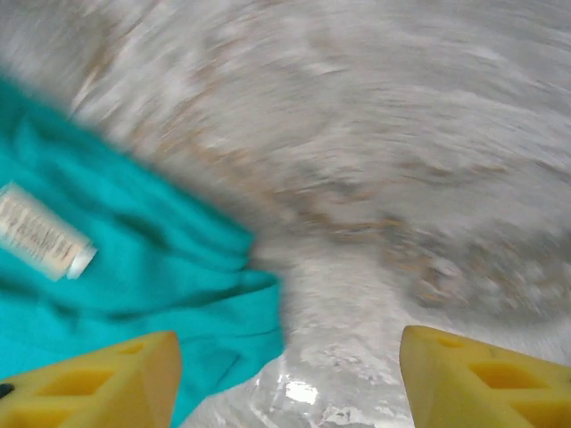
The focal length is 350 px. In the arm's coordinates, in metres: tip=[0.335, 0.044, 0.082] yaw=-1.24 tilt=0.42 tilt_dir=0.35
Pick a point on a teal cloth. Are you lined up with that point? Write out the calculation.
Teal cloth: at (167, 269)
Going straight down, the gripper lands at: (291, 288)
Error right in the image ≈ -0.051 m
Error up in the image ≈ 0.012 m
Image right, in the arm's axes = (cos(yaw), sin(yaw)) = (cos(-1.24), sin(-1.24)) = (0.325, -0.946)
Image up, in the arm's axes = (-sin(yaw), cos(yaw)) = (0.946, 0.325)
Move = error right × image right + error up × image up = -0.051 × (0.325, -0.946) + 0.012 × (0.946, 0.325) = (-0.005, 0.052) m
New position = tip + move = (0.335, 0.044) + (-0.005, 0.052) = (0.330, 0.096) m
Length of the move = √((-0.005)² + 0.052²) = 0.052 m
Lined up (within 0.02 m)? 0.052 ≥ 0.02, so no
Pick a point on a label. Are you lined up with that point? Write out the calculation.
Label: at (34, 234)
Going straight down, the gripper lands at: (291, 288)
Error right in the image ≈ -0.099 m
Error up in the image ≈ 0.029 m
Image right, in the arm's axes = (cos(yaw), sin(yaw)) = (cos(-1.24), sin(-1.24)) = (0.325, -0.946)
Image up, in the arm's axes = (-sin(yaw), cos(yaw)) = (0.946, 0.325)
Move = error right × image right + error up × image up = -0.099 × (0.325, -0.946) + 0.029 × (0.946, 0.325) = (-0.005, 0.103) m
New position = tip + move = (0.335, 0.044) + (-0.005, 0.103) = (0.330, 0.147) m
Length of the move = √((-0.005)² + 0.103²) = 0.103 m
Lined up (within 0.02 m)? 0.103 ≥ 0.02, so no
